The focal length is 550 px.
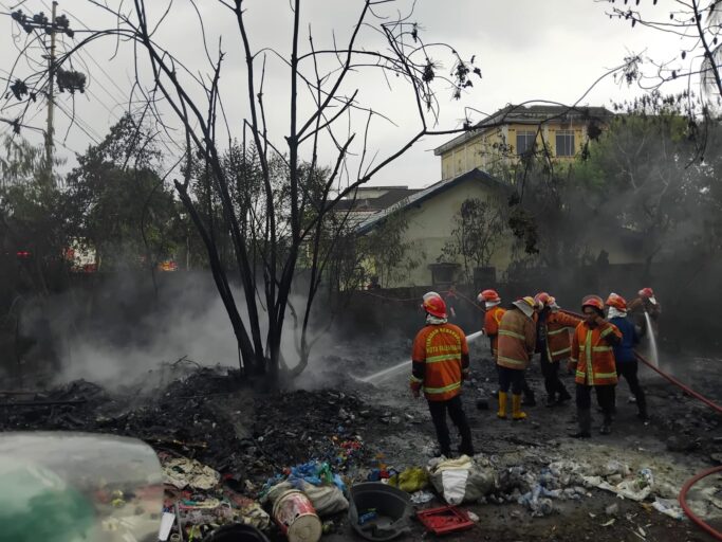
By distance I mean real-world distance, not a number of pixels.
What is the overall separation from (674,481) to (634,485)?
1.99 ft

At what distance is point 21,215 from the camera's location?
11.7 metres

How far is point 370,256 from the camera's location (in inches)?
683

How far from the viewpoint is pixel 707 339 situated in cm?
1464

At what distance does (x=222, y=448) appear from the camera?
6020 mm

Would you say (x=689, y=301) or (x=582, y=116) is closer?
(x=582, y=116)

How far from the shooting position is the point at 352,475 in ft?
18.8

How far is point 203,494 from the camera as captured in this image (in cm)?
484

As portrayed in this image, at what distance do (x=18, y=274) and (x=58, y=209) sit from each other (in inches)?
64.0

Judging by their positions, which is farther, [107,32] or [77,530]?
[107,32]

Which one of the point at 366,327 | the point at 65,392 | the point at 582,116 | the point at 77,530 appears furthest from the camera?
the point at 366,327

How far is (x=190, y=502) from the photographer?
15.0ft

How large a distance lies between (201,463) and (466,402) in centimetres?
484

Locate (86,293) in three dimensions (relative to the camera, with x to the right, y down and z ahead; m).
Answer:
(-6.54, 0.54, 13.09)

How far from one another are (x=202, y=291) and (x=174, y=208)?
2.51 m

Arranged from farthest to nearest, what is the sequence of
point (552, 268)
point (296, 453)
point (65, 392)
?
point (552, 268) → point (65, 392) → point (296, 453)

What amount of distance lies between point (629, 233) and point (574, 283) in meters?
5.73

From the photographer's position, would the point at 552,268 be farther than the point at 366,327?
Yes

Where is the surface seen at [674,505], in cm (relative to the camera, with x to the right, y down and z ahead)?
(284, 212, 498)

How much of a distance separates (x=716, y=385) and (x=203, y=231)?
9.32 meters

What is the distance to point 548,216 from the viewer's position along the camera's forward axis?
18500 millimetres

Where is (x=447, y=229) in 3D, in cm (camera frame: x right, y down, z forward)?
(338, -163, 2145)

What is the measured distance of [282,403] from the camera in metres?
7.46
